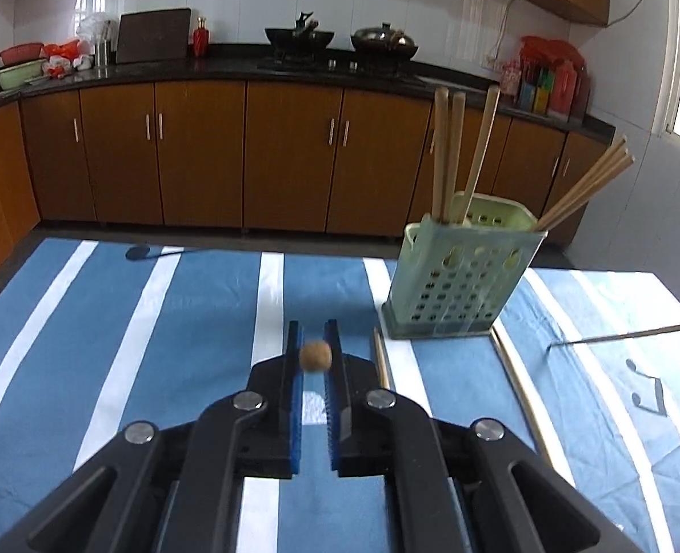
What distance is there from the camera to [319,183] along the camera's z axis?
1.461 metres

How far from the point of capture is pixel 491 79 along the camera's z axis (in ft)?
5.701

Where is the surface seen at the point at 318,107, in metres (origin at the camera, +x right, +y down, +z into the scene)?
(-0.076, -0.655, 1.252)

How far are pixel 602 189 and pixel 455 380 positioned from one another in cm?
196.2

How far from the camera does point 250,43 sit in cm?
149.2

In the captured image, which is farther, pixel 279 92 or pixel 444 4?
pixel 444 4

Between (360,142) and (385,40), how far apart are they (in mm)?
489

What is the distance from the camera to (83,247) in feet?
1.265

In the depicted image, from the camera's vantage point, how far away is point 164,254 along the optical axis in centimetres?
40.8

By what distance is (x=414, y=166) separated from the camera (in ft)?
4.790

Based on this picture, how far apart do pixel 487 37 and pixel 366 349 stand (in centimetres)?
208.9

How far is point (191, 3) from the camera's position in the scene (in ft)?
4.252

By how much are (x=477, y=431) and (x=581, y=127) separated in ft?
6.996

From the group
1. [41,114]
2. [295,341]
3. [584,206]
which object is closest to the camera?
[295,341]

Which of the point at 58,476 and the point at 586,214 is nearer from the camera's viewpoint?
the point at 58,476

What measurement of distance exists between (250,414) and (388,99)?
1.414 meters

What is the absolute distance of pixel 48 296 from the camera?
0.307 metres

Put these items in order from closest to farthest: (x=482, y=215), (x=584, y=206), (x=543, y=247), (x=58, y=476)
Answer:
(x=58, y=476), (x=482, y=215), (x=584, y=206), (x=543, y=247)

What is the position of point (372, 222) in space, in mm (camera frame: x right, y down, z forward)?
(152, -251, 1619)

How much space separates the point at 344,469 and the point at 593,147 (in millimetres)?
2106

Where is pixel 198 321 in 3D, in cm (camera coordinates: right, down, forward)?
(-14.4, 4.8, 33.7)

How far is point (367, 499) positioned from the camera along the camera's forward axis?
0.223m

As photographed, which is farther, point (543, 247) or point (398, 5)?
point (543, 247)
